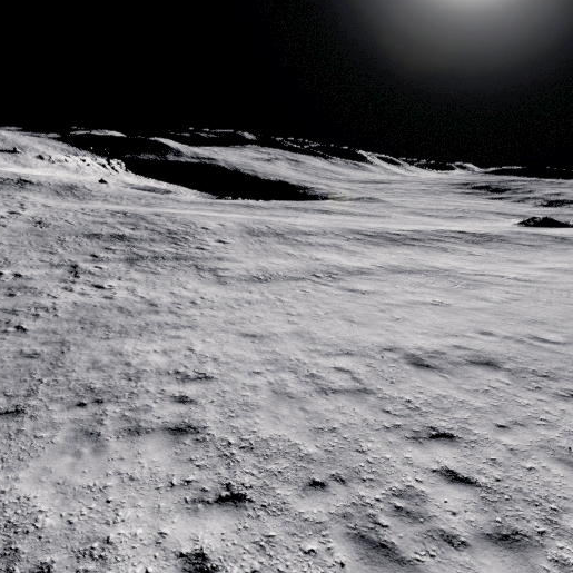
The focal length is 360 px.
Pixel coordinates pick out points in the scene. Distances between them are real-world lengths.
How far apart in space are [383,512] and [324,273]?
17620 mm

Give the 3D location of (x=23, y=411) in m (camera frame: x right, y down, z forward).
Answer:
(-5.85, 2.78, 8.46)

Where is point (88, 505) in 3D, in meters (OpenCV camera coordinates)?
(-3.02, 3.36, 5.80)

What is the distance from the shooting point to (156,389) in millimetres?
9112

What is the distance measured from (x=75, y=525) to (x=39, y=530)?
0.47 metres

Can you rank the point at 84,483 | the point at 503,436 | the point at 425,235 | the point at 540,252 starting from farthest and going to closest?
the point at 425,235, the point at 540,252, the point at 503,436, the point at 84,483

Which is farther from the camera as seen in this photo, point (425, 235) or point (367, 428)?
point (425, 235)

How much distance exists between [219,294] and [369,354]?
910cm

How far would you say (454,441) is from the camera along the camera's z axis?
683cm

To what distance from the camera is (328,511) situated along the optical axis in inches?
215

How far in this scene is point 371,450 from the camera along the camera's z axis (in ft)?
22.0

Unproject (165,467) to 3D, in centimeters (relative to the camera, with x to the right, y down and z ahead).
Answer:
(-210, 316, 650)

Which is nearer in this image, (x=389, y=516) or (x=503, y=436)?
(x=389, y=516)

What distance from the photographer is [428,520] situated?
523 cm

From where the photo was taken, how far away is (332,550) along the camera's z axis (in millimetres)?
4882

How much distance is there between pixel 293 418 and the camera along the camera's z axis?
7729 mm

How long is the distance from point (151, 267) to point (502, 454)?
20223 mm

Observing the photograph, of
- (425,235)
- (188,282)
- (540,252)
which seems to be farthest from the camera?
(425,235)

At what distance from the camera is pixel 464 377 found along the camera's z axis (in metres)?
9.18

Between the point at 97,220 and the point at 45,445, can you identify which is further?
the point at 97,220

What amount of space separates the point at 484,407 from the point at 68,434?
8.81 metres

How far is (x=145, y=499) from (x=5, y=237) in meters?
28.1

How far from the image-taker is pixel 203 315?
14.7m
